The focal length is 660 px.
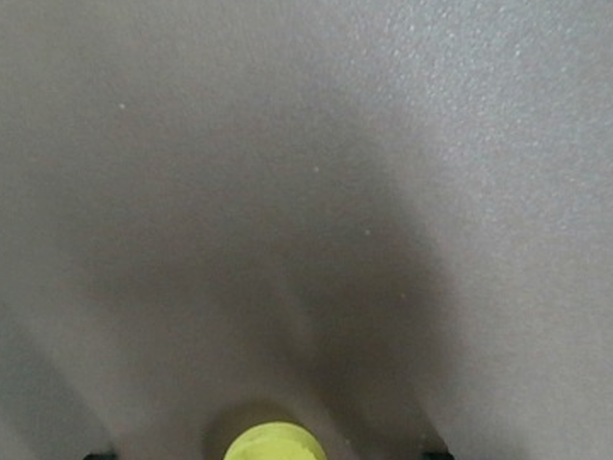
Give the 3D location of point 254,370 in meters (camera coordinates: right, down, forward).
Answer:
(-0.012, 0.031, 0.147)

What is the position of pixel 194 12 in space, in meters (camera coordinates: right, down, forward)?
(-0.023, -0.045, 0.137)

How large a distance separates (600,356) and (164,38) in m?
0.12

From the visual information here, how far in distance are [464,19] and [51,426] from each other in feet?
0.42

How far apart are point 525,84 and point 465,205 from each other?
2.8cm

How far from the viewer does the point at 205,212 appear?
0.467 feet

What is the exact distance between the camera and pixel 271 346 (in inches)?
5.76

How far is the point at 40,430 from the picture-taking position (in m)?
0.15

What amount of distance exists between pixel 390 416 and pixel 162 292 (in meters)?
0.06

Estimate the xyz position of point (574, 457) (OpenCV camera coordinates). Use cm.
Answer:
(6.0, 5.1, 14.7)

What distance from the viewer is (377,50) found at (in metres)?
0.14

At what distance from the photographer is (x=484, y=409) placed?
0.15 meters

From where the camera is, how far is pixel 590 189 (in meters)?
0.14

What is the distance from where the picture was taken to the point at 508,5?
134mm

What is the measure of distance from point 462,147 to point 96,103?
78 mm

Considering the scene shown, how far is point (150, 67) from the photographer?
0.454ft

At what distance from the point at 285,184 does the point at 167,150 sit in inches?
1.03

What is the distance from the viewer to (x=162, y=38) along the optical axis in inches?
5.41
